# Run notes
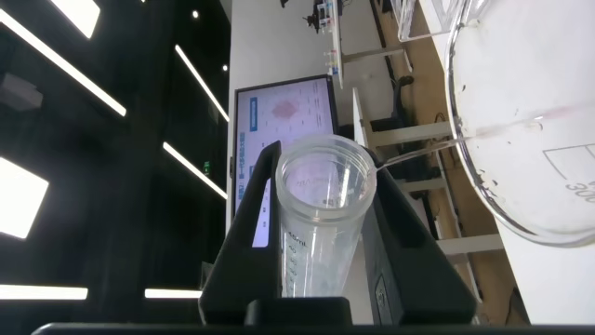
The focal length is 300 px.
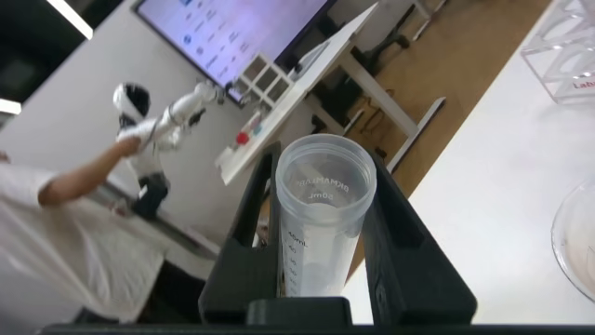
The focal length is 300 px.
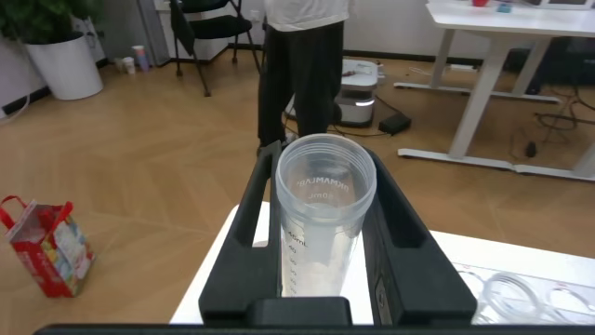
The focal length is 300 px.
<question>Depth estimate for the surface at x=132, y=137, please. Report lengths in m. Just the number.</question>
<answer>1.84</answer>
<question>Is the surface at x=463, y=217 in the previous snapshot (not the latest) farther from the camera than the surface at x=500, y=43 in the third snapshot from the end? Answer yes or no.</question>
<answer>yes</answer>
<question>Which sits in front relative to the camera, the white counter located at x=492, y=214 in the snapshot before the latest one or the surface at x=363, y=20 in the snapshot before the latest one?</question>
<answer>white counter located at x=492, y=214 in the snapshot before the latest one</answer>
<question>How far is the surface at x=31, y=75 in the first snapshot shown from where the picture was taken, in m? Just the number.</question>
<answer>3.56</answer>
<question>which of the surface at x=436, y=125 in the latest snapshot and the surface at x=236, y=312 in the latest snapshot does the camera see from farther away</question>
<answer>surface at x=436, y=125 in the latest snapshot</answer>
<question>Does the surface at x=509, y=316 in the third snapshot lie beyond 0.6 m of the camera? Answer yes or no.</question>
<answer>no</answer>
